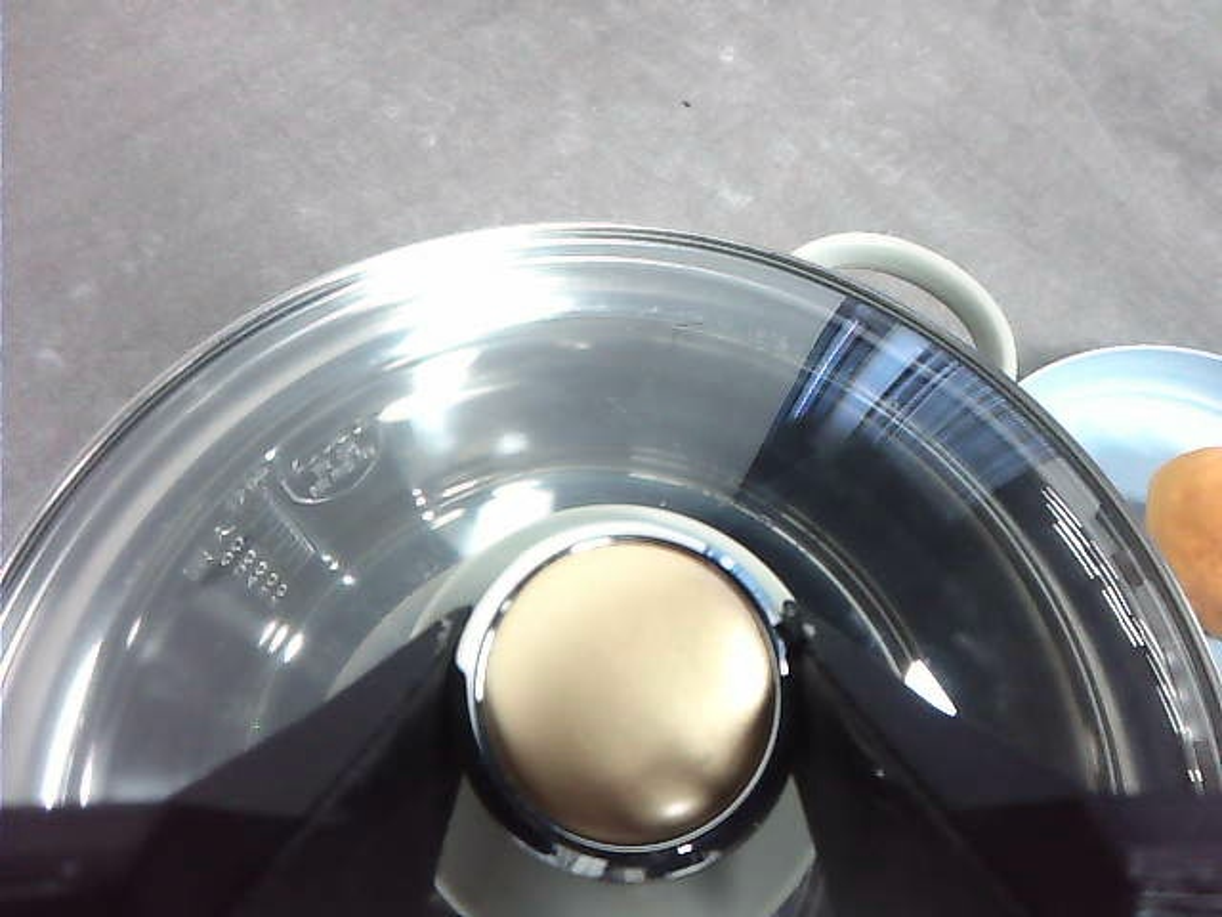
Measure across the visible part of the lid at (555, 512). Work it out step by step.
Actual size: about 21.2 cm
Edge pixels: (39, 519), (1118, 506)
Size in pixels = sqrt((1118 - 39)^2 + (519 - 506)^2) = 1079 px
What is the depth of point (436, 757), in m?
0.112
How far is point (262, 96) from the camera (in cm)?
40.7
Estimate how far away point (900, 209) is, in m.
0.405
